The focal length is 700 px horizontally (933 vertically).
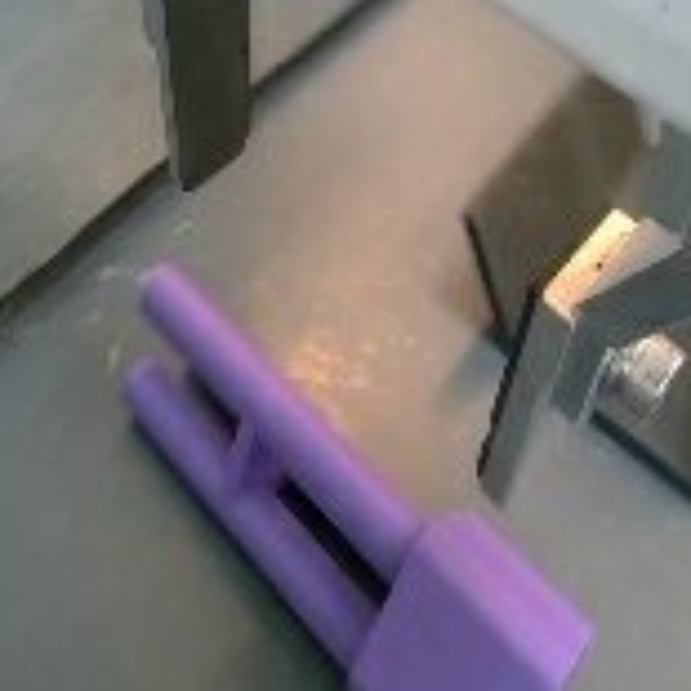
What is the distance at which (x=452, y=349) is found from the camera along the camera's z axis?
10.52 inches

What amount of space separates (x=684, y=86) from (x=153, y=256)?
0.786 feet

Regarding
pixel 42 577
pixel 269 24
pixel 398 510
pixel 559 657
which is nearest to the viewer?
pixel 559 657

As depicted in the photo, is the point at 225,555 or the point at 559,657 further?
the point at 225,555

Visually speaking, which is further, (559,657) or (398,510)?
(398,510)

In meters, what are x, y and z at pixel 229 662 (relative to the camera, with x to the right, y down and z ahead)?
(-0.034, 0.070, 0.199)

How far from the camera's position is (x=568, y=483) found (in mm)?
241

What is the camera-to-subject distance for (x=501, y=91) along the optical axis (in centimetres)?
35.3

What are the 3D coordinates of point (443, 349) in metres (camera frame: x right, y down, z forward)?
(0.037, 0.002, 0.267)

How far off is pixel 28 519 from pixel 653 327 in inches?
7.53

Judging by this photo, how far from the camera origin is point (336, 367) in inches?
10.18

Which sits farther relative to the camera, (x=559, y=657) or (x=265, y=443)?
(x=265, y=443)

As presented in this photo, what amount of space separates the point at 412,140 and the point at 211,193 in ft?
0.311

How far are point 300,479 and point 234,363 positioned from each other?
34 mm

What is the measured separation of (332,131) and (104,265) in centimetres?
11.5

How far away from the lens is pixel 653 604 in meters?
0.221

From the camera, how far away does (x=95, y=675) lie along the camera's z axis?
19.3cm

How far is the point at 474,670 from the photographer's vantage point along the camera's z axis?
0.159m

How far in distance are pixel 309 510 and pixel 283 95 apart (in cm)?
17.4

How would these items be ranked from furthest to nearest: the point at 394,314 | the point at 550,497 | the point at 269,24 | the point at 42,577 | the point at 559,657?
the point at 269,24
the point at 394,314
the point at 550,497
the point at 42,577
the point at 559,657

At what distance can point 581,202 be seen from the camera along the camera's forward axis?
0.293 meters

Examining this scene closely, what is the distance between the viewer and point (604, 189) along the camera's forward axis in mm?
304

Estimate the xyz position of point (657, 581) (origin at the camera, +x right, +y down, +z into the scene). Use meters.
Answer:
(0.100, 0.057, 0.225)
